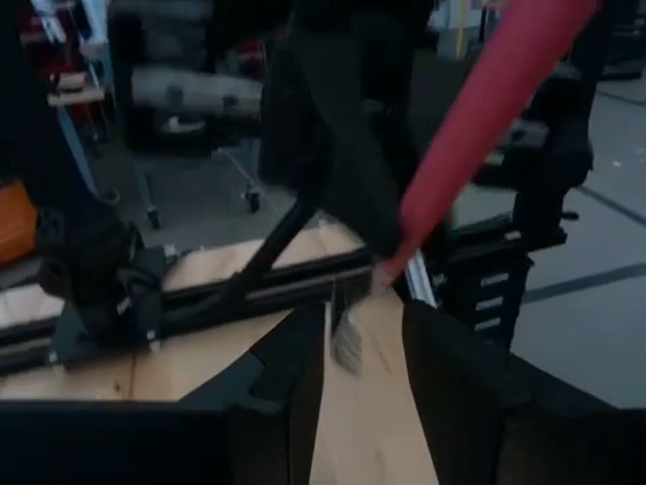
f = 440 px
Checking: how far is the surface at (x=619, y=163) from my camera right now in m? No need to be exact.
2.7 m

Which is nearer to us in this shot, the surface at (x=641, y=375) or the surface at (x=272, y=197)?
the surface at (x=641, y=375)

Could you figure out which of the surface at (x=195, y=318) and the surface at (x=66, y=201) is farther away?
the surface at (x=195, y=318)

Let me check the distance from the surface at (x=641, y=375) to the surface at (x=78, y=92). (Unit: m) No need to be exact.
2.7 m

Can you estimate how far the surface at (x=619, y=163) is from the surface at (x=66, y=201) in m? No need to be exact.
3.2 m

